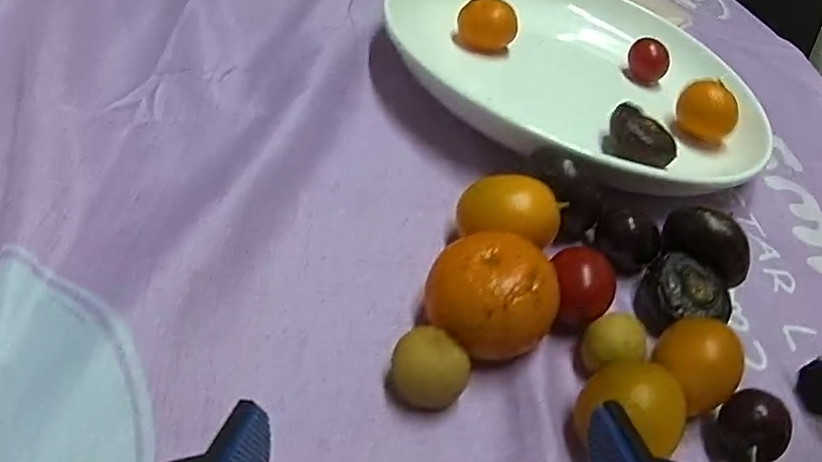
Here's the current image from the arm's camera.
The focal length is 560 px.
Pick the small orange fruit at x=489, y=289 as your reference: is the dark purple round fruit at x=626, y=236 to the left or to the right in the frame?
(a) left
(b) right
b
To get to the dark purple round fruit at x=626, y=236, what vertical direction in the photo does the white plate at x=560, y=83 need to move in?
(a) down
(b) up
a
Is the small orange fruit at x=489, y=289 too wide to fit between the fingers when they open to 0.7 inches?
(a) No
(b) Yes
b
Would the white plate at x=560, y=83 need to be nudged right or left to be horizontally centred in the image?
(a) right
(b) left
b
